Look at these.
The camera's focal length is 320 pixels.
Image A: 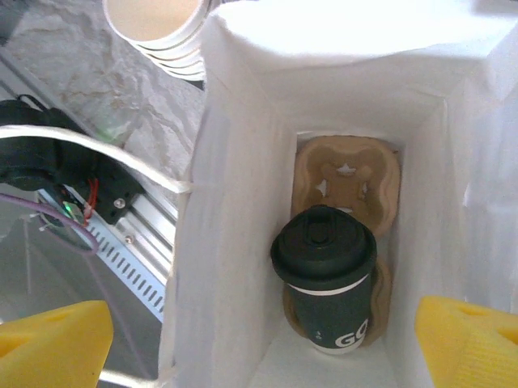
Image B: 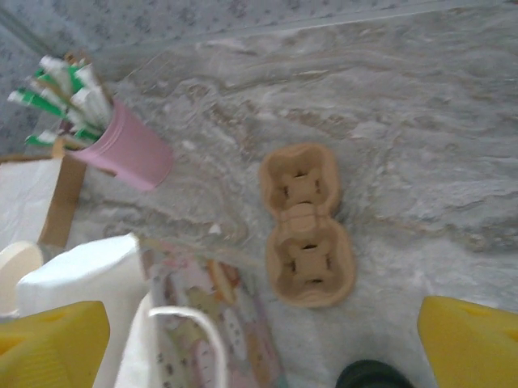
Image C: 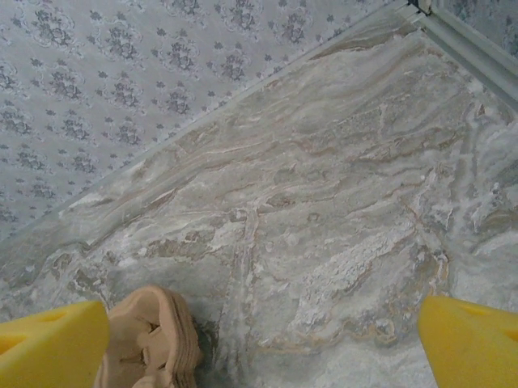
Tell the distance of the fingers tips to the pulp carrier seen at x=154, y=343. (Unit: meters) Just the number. 0.309
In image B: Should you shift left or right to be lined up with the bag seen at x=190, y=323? left
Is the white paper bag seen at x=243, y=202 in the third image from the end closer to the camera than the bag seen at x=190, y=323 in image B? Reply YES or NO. YES
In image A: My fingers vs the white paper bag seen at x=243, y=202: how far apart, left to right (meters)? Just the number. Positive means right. -0.011
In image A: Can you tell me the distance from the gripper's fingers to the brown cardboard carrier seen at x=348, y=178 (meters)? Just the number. 0.287
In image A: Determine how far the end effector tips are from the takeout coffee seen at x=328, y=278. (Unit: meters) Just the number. 0.156
